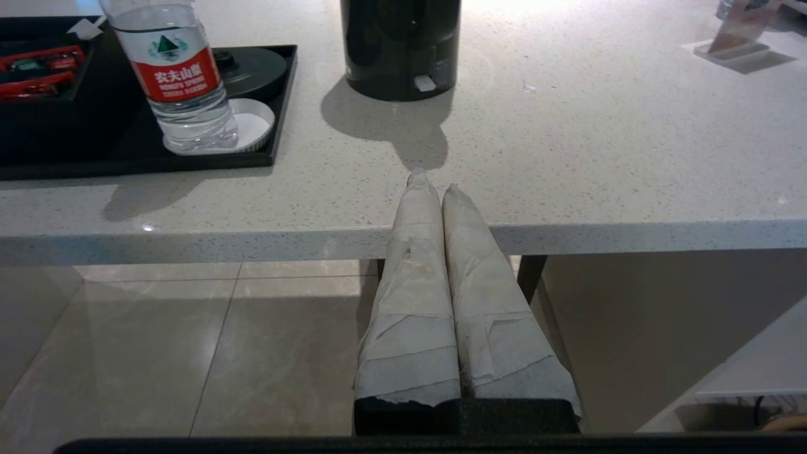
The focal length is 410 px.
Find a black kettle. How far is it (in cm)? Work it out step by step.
Position in the image: (400, 44)
Endpoints: (344, 50), (458, 50)
Span in the image = 458 - 344 = 114 px
Actual span ≈ 12.2 cm
Depth = focal length · actual span / span in the image = 410 · 12.2 / 114 = 43.9 cm
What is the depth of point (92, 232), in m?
0.319
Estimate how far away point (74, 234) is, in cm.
31.7
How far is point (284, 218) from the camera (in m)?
0.335
